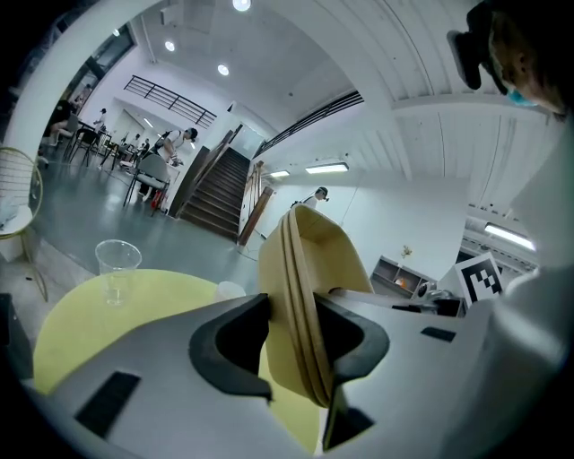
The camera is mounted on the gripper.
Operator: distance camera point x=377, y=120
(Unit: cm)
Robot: Maybe 116cm.
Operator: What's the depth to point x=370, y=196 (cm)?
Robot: 218cm or so.
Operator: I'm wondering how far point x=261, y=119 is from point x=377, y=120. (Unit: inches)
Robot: I'd say 255in.
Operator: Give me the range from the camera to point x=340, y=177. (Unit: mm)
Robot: About 2923mm from the camera.
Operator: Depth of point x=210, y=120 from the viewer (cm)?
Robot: Close to 432cm.
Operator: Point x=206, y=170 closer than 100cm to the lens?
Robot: No
